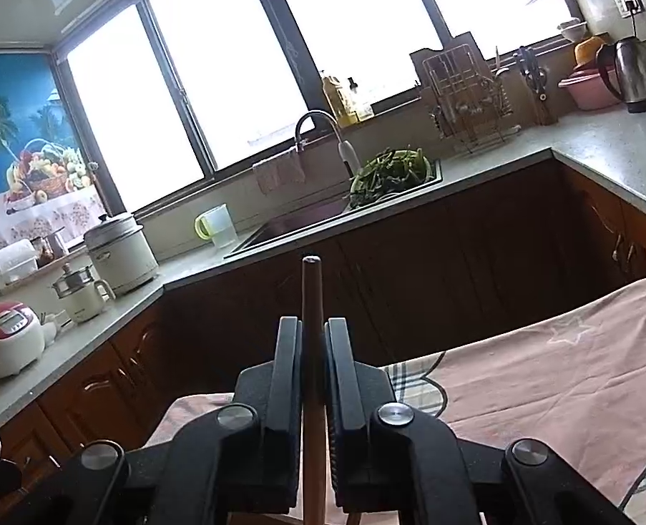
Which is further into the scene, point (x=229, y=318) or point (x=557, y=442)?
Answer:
point (x=229, y=318)
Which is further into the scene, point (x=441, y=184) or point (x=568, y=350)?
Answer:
point (x=441, y=184)
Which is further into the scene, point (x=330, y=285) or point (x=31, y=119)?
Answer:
point (x=31, y=119)
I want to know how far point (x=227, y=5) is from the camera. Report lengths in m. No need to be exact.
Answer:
1.9
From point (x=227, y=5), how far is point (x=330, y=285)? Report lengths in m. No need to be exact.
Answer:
1.5
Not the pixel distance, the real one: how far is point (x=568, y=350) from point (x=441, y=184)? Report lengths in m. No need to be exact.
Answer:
0.9
